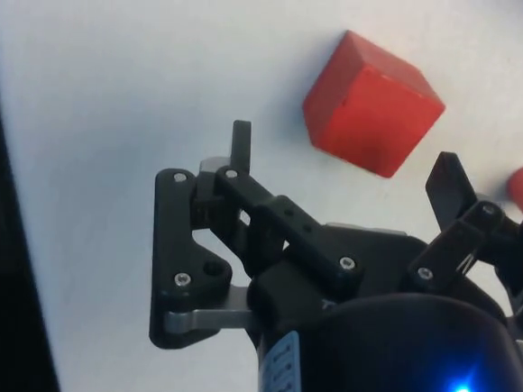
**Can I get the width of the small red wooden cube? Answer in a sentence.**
The estimated width of the small red wooden cube is 2.6 inches.

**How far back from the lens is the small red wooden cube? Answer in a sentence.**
The picture puts the small red wooden cube at a depth of 10.4 inches.

